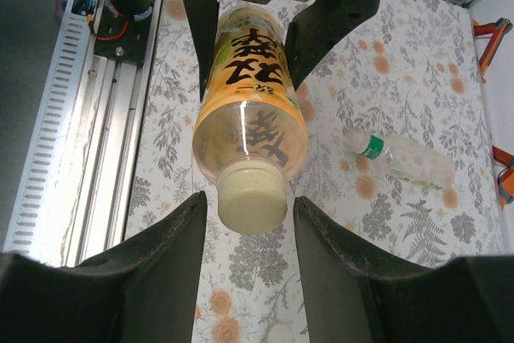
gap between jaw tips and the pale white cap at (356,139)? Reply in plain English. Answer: 442 millimetres, roughly.
